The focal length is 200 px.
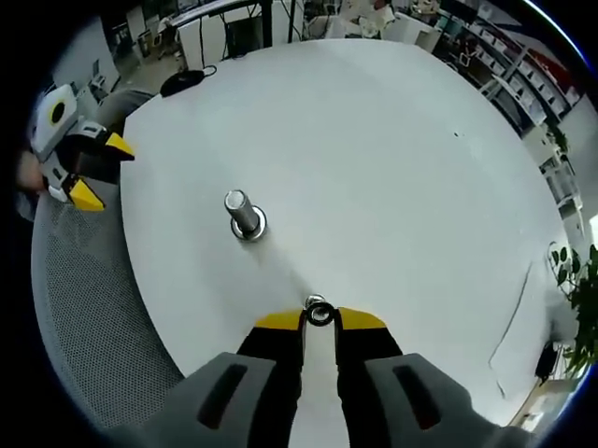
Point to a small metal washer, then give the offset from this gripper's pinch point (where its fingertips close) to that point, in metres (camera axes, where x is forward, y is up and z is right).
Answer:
(319, 313), offset (-0.003, -0.006, -0.006)

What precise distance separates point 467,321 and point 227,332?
0.303m

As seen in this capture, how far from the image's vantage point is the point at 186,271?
0.180 m

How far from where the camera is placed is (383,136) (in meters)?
0.267

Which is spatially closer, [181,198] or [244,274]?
[244,274]

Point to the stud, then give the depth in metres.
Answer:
(241,211), 0.143 metres

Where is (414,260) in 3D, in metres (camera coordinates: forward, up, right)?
(0.206, -0.045, 0.121)

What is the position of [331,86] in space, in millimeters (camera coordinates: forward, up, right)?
(305, 255, 37)

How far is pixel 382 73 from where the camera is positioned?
35.3 cm

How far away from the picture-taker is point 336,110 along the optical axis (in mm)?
278

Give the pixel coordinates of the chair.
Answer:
(84, 308)

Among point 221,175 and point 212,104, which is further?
point 212,104

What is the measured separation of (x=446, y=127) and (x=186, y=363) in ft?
1.886

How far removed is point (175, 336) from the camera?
15.3 cm

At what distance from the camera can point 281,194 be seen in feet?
0.719

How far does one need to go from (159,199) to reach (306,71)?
0.361 m

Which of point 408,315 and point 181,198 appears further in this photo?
point 181,198

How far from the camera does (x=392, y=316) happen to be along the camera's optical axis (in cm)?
18.3

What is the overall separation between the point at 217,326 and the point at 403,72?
655mm

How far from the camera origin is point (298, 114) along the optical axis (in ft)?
0.877
